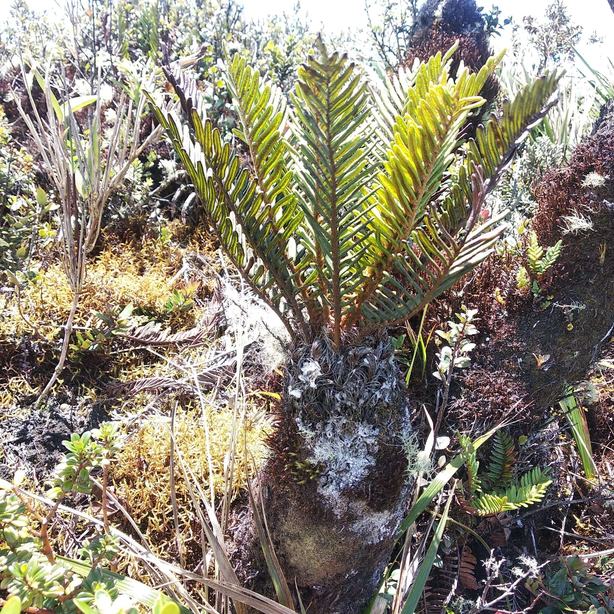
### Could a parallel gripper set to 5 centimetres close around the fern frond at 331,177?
no

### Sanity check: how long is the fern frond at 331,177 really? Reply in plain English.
A ruler laid along the fern frond at 331,177 would read about 34.0 centimetres.

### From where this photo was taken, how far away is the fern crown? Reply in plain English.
Measured from the camera, the fern crown is 66.4 centimetres away.

